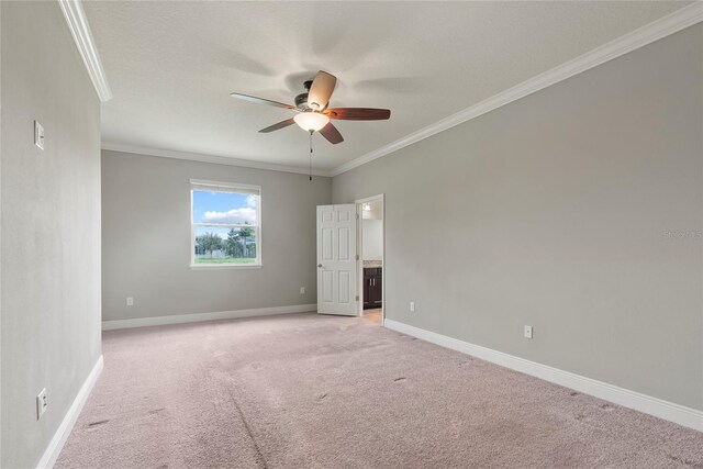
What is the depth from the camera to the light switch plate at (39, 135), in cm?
179.0
